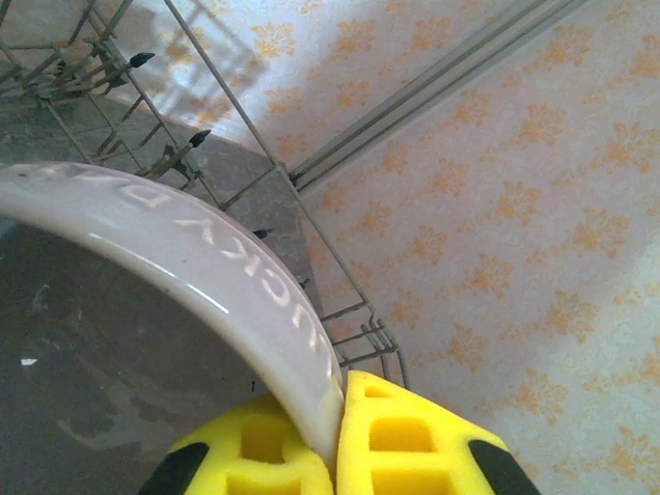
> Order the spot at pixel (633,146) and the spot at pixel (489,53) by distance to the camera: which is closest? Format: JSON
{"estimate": "spot at pixel (633,146)"}
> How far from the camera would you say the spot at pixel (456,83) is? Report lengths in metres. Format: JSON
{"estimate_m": 0.536}
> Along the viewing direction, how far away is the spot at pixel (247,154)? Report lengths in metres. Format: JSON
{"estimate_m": 0.595}
